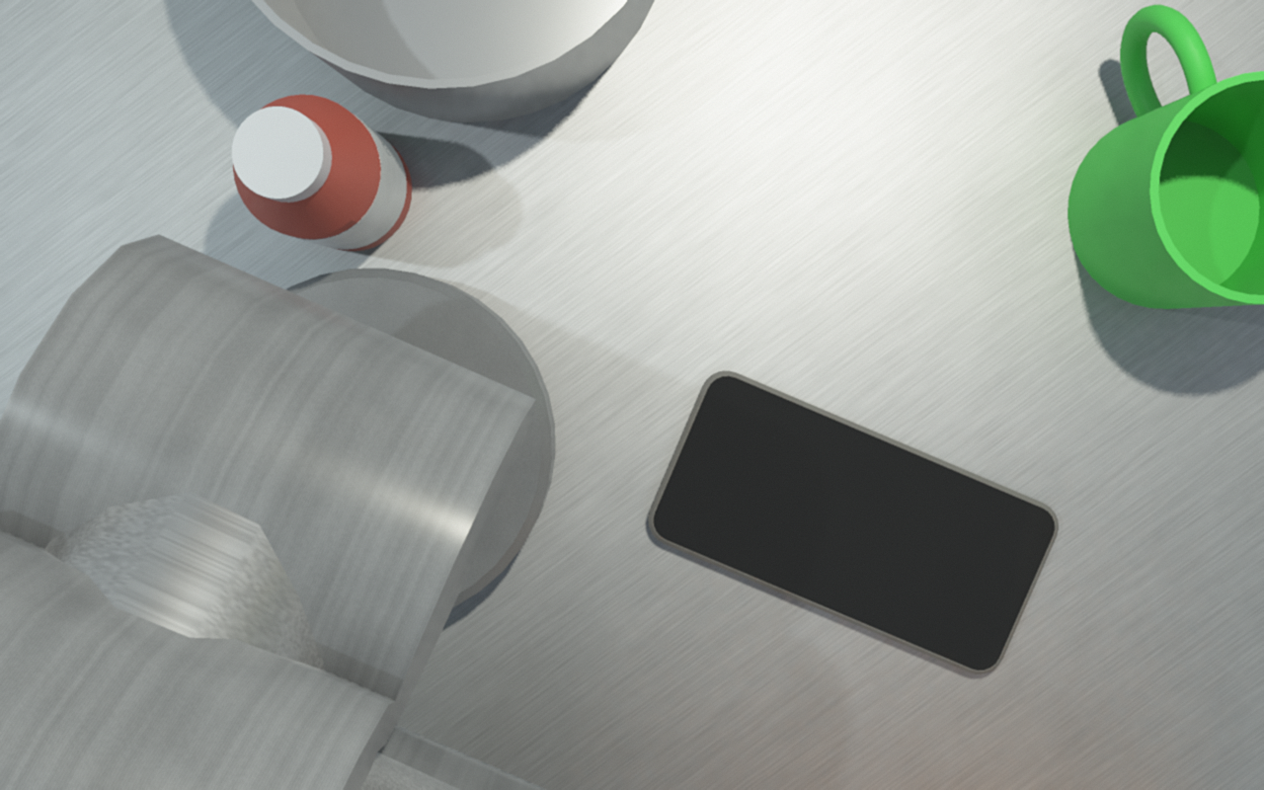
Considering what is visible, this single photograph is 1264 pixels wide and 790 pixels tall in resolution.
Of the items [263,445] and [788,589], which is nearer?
[263,445]

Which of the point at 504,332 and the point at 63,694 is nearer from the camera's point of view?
the point at 63,694

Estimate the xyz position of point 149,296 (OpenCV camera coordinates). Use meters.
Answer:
(-0.125, -0.026, 0.364)

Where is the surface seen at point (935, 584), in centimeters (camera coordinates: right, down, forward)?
(12.5, 7.8, 57.7)

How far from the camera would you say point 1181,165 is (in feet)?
1.881

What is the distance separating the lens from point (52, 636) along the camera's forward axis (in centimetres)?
30.6

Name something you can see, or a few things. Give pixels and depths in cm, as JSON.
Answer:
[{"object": "phone", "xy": [852, 522], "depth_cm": 57.6}]

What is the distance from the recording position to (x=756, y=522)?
1.889 feet

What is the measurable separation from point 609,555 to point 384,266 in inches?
6.00

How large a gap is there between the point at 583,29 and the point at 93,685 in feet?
1.171

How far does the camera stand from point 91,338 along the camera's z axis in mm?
352

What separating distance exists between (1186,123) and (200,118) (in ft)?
1.329

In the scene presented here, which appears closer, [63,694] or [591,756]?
[63,694]

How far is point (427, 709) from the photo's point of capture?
588 mm

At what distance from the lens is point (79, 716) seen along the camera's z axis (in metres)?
0.295

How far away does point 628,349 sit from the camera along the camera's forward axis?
0.581 meters

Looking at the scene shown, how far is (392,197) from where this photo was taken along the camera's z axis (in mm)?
537

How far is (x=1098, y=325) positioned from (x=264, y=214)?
13.25 inches
